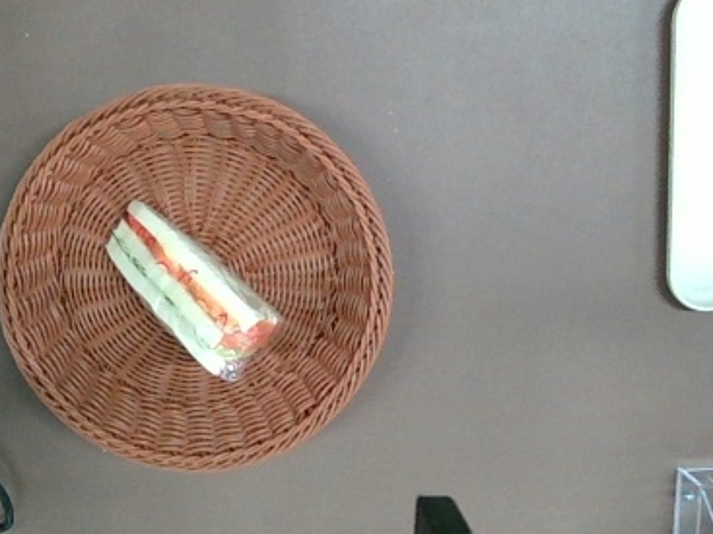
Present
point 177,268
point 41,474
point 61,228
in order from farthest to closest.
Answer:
point 41,474, point 61,228, point 177,268

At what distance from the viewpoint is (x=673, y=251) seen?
654 mm

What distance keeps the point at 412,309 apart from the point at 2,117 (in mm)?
361

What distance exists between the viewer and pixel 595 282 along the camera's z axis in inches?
25.71

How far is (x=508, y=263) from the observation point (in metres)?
0.638

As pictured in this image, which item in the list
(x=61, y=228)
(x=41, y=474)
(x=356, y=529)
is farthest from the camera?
(x=356, y=529)

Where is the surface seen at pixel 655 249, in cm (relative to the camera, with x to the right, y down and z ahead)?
(24.2, -1.4, 65.5)

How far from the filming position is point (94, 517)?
632 mm

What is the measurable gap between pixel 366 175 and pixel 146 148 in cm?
17.3

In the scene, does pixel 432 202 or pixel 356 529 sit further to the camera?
pixel 356 529

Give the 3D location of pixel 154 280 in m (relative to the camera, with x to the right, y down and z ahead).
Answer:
(-0.143, 0.010, 0.519)

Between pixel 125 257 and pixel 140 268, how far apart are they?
20mm

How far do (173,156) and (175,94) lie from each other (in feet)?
0.202

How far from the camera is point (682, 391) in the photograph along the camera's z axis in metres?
0.687

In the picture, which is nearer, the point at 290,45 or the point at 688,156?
the point at 290,45

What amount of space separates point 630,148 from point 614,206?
0.047 metres

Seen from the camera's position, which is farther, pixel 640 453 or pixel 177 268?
pixel 640 453

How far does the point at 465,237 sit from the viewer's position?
0.628m

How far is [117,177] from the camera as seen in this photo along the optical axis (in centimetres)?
55.9

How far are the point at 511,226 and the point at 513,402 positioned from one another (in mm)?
153

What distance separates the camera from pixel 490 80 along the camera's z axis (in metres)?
0.604

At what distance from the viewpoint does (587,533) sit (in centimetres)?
70.5

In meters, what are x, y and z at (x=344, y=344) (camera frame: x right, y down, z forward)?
(-0.011, 0.061, 0.592)
